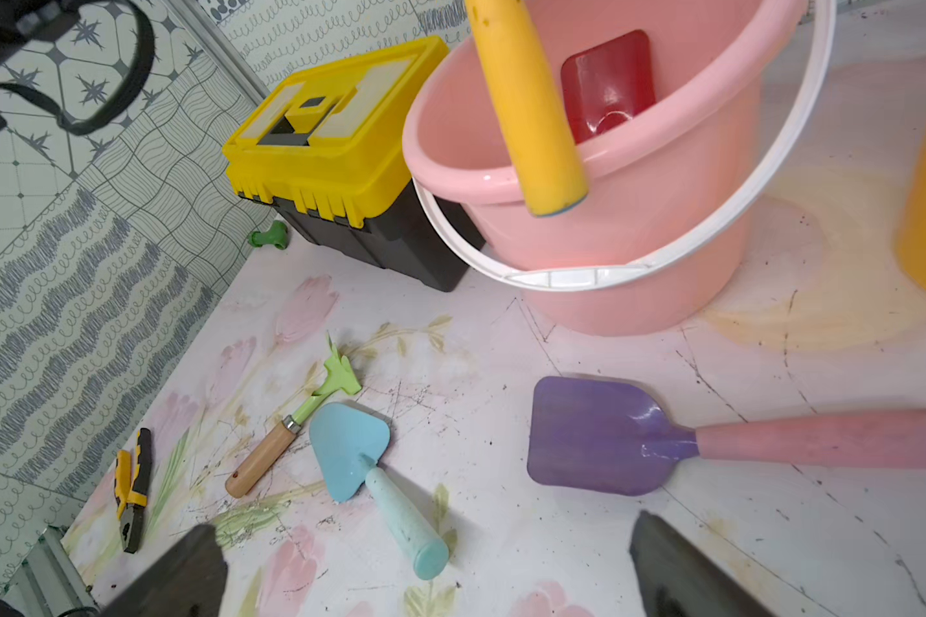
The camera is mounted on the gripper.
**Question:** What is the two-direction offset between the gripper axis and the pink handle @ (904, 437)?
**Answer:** Right: 22cm, then down: 6cm.

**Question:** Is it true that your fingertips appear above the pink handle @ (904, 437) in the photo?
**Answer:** No.

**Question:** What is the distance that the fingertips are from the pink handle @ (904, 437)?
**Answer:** Roughly 25cm.

